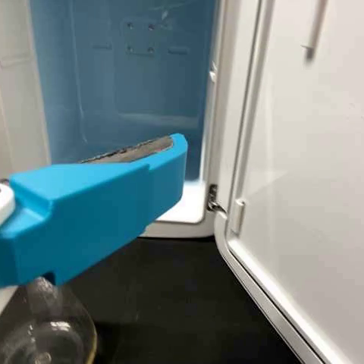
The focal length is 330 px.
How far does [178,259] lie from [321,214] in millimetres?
178

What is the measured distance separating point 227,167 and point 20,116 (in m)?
0.231

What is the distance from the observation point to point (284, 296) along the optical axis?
0.269 metres

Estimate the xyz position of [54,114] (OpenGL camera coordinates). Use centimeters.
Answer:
(-16.9, 9.0, -44.1)

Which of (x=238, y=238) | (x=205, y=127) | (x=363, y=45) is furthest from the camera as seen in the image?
(x=205, y=127)

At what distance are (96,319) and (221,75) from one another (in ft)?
0.808

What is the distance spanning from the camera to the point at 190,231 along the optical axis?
1.244ft

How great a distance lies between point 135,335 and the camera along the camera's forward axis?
27.8 cm

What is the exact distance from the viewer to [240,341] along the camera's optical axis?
0.277m

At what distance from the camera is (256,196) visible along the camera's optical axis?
0.289 metres

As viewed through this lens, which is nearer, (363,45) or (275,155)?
(363,45)

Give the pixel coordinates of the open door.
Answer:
(336, 189)

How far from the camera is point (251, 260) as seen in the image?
307 millimetres

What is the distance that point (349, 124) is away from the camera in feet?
0.637

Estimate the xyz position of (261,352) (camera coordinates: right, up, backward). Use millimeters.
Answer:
(64, -138, -269)

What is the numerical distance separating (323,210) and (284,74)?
0.100 m

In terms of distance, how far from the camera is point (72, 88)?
0.498 m
